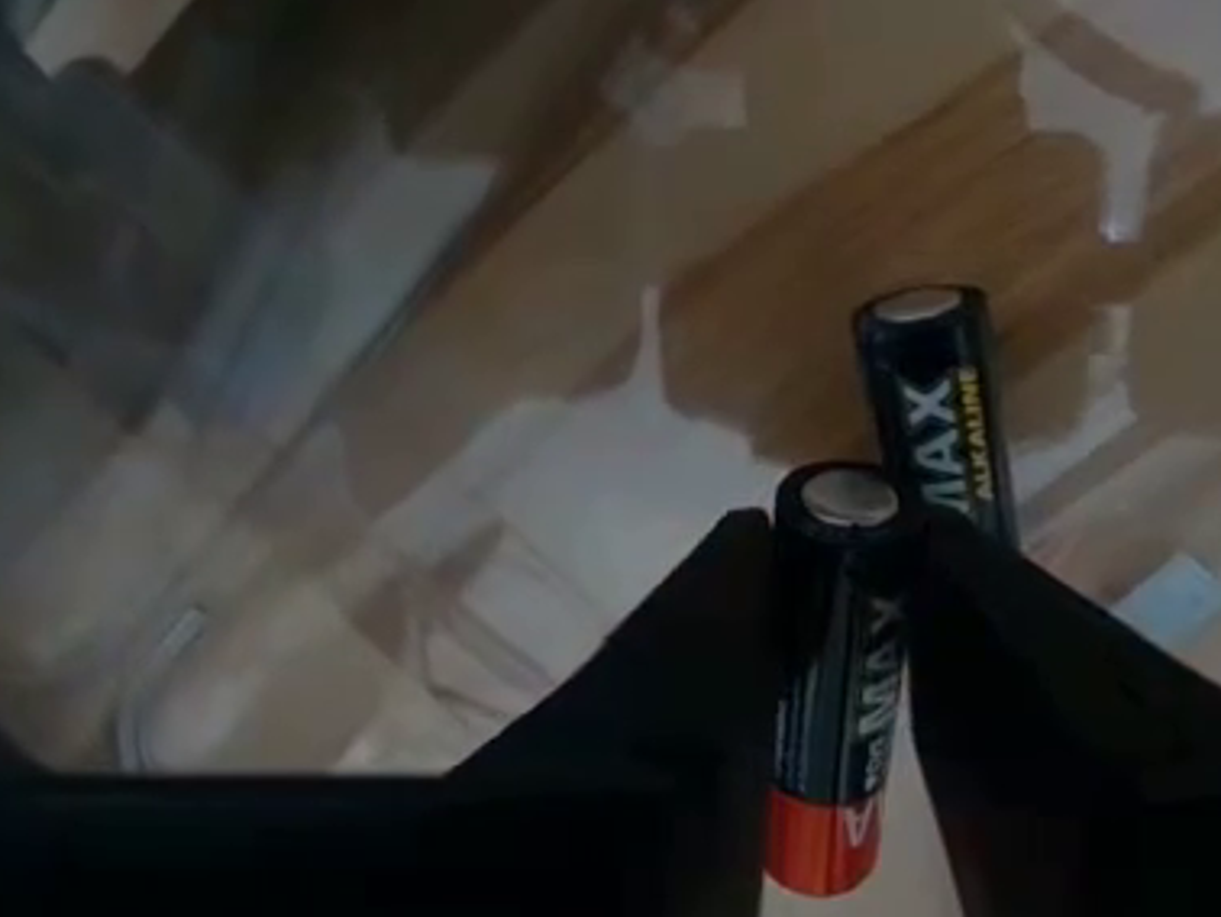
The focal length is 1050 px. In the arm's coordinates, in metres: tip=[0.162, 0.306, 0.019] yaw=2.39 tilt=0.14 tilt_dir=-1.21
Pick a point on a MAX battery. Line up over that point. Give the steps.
MAX battery: at (838, 631)
Spot straight below the gripper: (830, 556)
Offset right in the picture: about 0.001 m
Offset up in the picture: about 0.001 m
Picture right, in the arm's axes = (cos(yaw), sin(yaw)) = (cos(2.39), sin(2.39)) = (-0.731, 0.683)
Picture up, in the arm's axes = (-sin(yaw), cos(yaw)) = (-0.683, -0.731)
Move = offset right * picture right + offset up * picture up = 0.001 * (-0.731, 0.683) + 0.001 * (-0.683, -0.731) = (-0.001, 0.000) m
Target = tip + move = (0.162, 0.306) + (-0.001, 0.000) = (0.161, 0.306) m
Length of the move = sqrt((-0.001)^2 + 0.000^2) = 0.001 m
Lined up before moving (within 0.02 m)? 0.001 < 0.02, so yes
